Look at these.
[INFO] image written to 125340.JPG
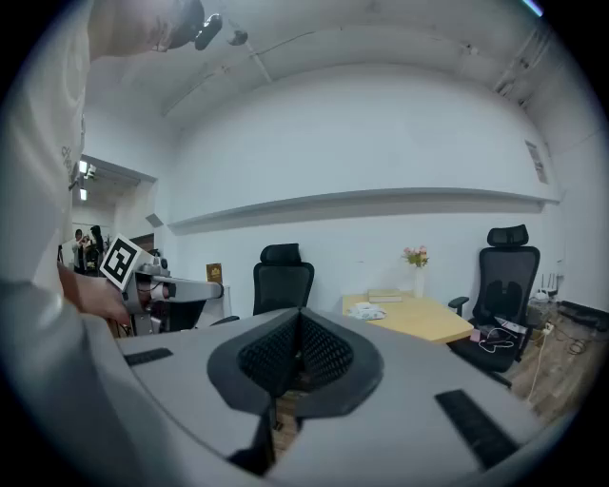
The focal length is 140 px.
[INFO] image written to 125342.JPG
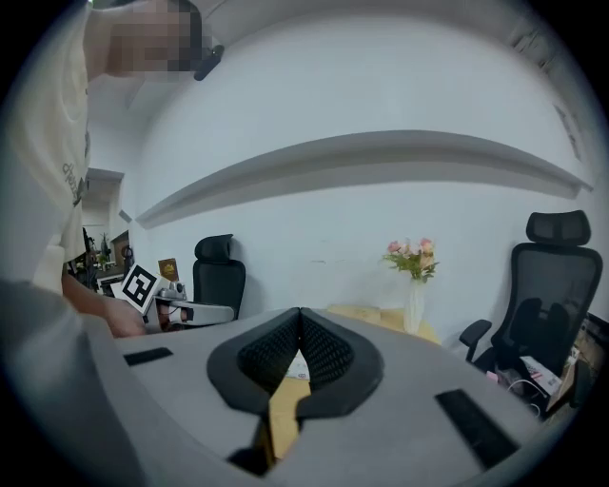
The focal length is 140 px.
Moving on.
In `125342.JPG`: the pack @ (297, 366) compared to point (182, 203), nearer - The pack @ (297, 366).
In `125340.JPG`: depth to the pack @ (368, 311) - 26.4 inches.
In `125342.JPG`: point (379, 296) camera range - 24.2 inches.
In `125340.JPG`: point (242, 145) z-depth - 47.5 inches.
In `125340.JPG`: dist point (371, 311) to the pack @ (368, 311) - 0.8 inches.
